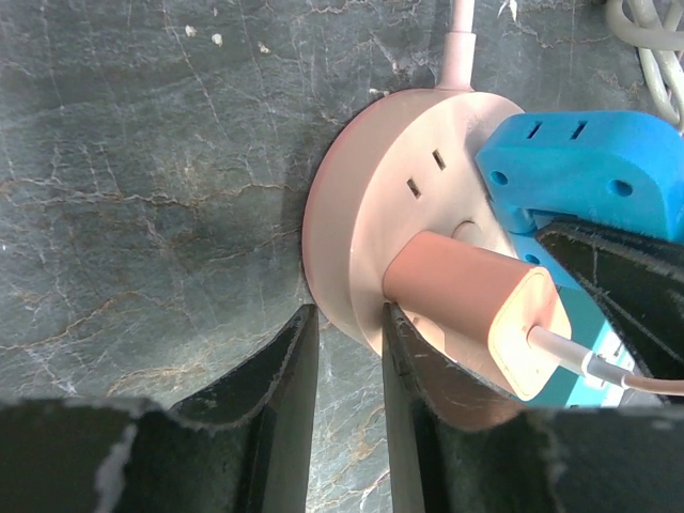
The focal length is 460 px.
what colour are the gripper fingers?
The gripper fingers are black.
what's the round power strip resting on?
It's resting on a dark, marble-patterned surface.
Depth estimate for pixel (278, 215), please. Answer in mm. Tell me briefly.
Approximately 151 millimeters.
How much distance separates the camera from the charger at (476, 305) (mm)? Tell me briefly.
Estimated at 118 millimeters.
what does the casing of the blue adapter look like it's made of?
It looks like it's made of plastic.
